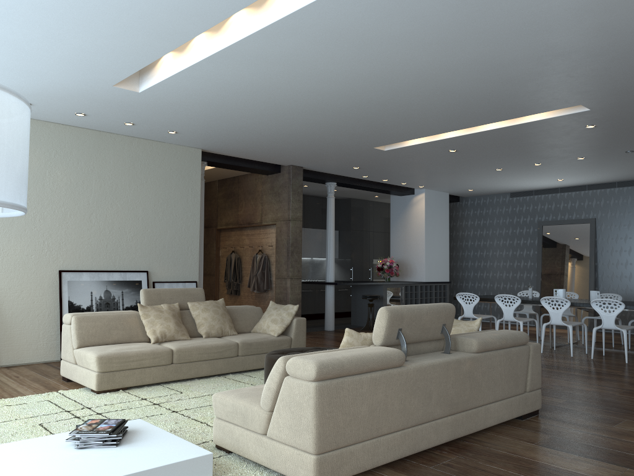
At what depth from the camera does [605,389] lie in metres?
5.56

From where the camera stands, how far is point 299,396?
2.94 meters

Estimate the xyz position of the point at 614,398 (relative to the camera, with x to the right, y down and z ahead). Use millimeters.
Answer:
(2792, 1508, 5152)

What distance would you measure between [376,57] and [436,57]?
0.51 metres

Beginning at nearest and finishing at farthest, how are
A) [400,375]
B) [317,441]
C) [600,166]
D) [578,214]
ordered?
[317,441] < [400,375] < [600,166] < [578,214]

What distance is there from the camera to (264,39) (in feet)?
14.3

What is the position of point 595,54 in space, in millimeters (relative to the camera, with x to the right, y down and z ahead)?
(2334, -1531, 4594)

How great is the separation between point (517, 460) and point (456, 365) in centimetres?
68

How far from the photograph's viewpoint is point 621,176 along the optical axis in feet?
34.2

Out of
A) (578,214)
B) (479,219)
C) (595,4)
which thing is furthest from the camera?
(479,219)

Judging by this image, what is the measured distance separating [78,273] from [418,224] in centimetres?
750

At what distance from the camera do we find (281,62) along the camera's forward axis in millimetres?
4835

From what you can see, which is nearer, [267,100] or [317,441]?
[317,441]

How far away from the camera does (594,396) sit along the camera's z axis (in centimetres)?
522

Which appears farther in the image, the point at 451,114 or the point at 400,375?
the point at 451,114

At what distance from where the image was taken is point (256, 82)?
537 cm

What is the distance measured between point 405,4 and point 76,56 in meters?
2.87

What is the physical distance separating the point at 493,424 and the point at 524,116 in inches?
162

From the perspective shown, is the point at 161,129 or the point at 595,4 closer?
the point at 595,4

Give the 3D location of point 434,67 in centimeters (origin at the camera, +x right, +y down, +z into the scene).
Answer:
(105, -153, 491)

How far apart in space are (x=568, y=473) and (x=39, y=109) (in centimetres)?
632

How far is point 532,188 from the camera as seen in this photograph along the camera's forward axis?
1193 centimetres

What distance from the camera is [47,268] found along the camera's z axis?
22.4 ft
